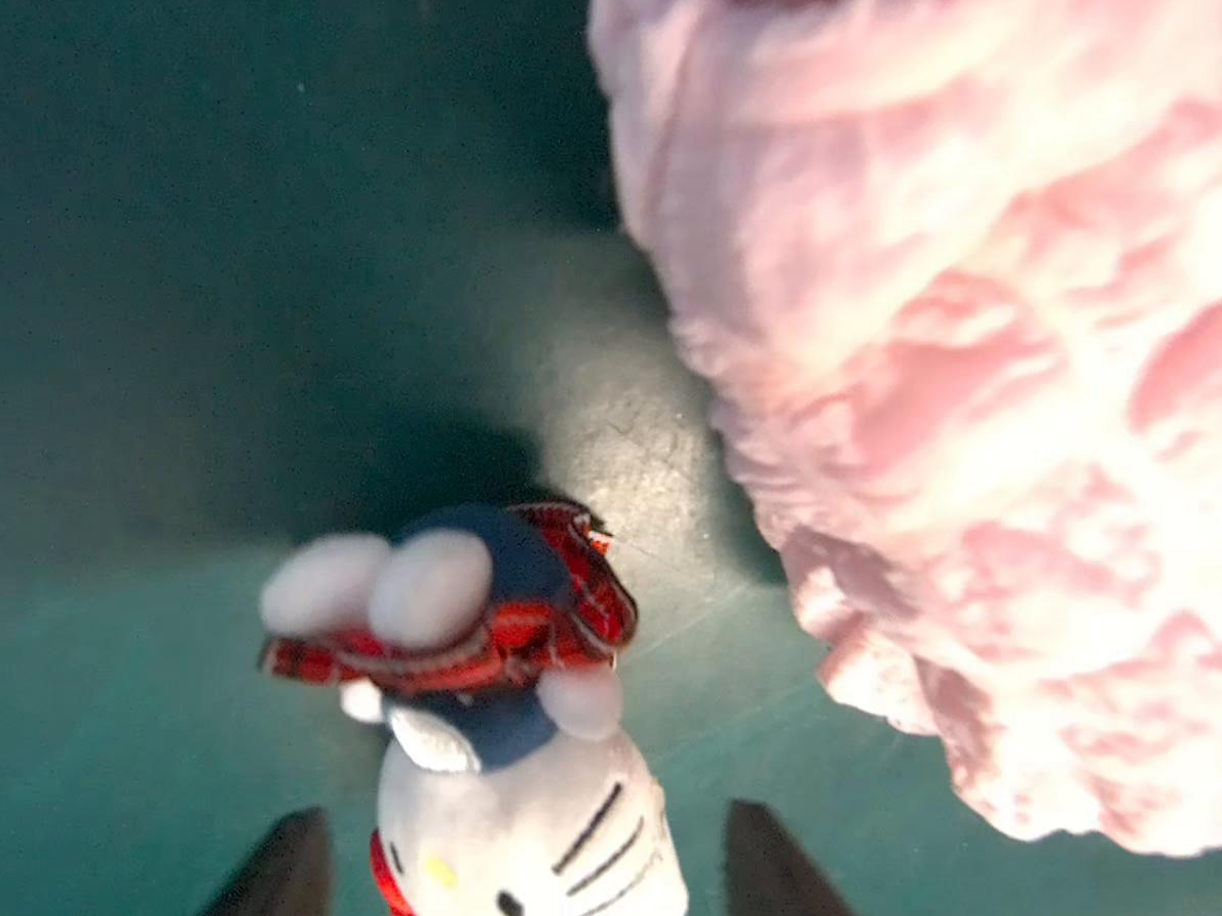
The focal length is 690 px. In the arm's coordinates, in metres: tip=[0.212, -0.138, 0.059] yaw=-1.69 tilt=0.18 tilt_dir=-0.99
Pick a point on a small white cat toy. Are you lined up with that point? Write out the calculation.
Small white cat toy: pixel (483, 742)
Spot straight below the gripper: (521, 748)
Error right in the picture ~ -0.006 m
Error up in the picture ~ 0.000 m
Picture right, in the arm's axes = (cos(yaw), sin(yaw)) = (cos(-1.69), sin(-1.69)) = (-0.119, -0.993)
Picture up, in the arm's axes = (-sin(yaw), cos(yaw)) = (0.993, -0.119)
Move = error right * picture right + error up * picture up = -0.006 * (-0.119, -0.993) + 0.000 * (0.993, -0.119) = (0.001, 0.006) m
Target = tip + move = (0.212, -0.138) + (0.001, 0.006) = (0.213, -0.132) m
Length of the move = sqrt(0.001**2 + 0.006**2) = 0.006 m
Lined up (within 0.02 m)? 0.006 < 0.02, so yes
